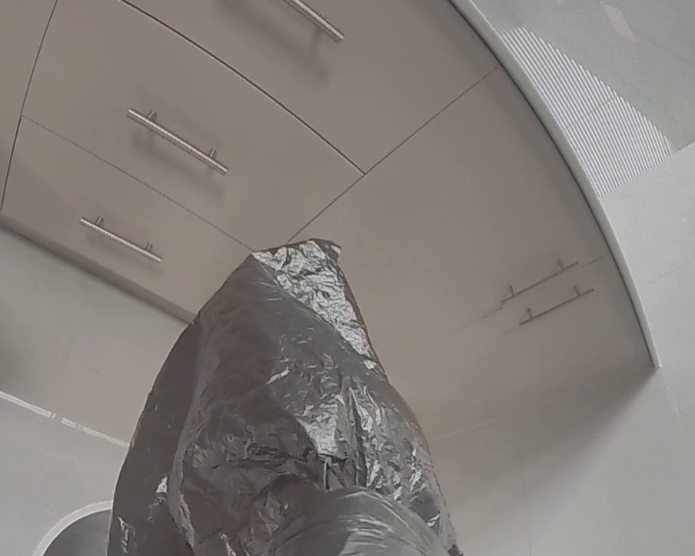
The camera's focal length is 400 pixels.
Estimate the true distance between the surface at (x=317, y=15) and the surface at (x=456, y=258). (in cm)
About 41.4 cm.

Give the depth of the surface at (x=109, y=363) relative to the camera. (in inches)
About 26.7 in.

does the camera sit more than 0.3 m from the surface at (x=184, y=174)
Yes.

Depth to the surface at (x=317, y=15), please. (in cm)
About 39.8 cm.

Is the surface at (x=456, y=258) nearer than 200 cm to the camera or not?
Yes.

